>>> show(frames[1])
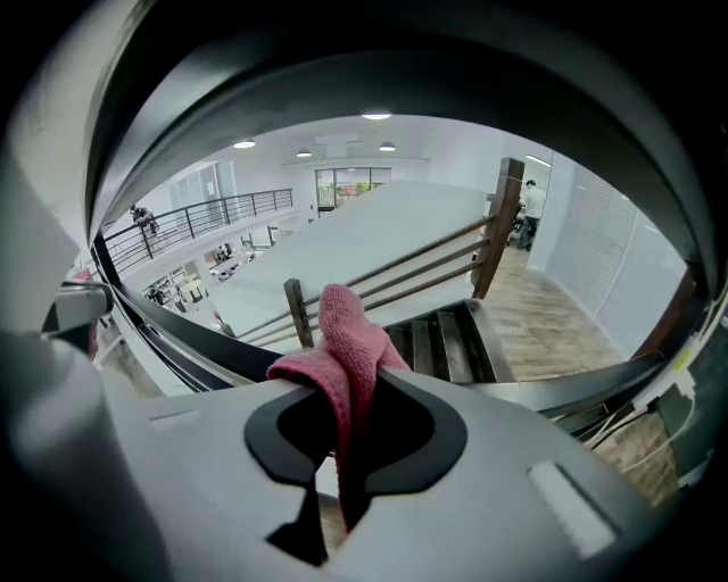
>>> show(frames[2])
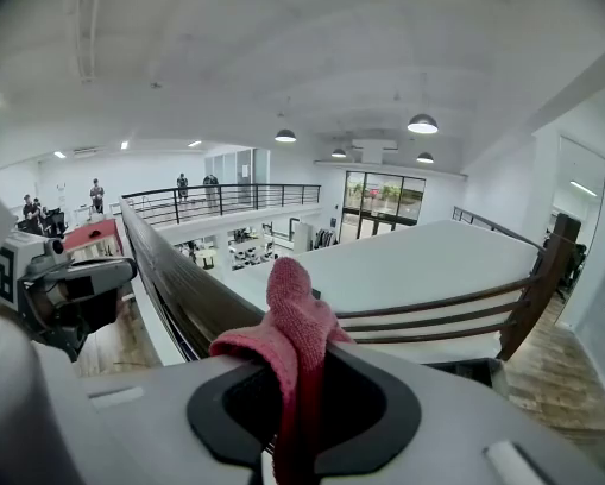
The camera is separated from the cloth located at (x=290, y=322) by 0.08 metres.
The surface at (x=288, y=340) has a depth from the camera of 0.07 metres.
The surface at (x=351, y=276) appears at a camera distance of 1.59 metres.
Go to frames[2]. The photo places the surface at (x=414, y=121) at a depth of 2.14 metres.
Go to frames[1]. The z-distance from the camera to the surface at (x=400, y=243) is 1.37 metres.
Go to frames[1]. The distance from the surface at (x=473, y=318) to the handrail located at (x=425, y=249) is 0.64 metres.
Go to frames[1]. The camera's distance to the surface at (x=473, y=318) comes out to 1.15 metres.
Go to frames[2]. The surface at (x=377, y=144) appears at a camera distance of 4.76 metres.
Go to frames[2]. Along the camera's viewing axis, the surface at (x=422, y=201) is 5.51 metres out.
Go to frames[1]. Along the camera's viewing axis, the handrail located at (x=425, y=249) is 1.31 metres out.
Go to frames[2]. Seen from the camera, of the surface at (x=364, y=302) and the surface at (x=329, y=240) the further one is the surface at (x=329, y=240).
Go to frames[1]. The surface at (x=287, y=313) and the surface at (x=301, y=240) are 0.99 metres apart.
